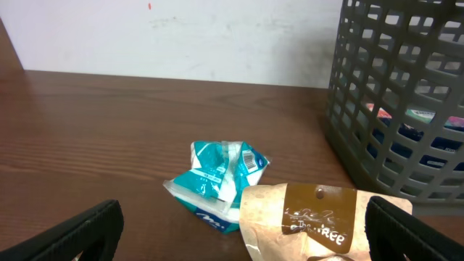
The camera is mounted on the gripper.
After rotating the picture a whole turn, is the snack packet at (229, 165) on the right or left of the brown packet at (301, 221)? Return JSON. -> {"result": "left"}
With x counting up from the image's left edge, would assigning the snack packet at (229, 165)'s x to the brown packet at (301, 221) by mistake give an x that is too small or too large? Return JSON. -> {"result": "too small"}
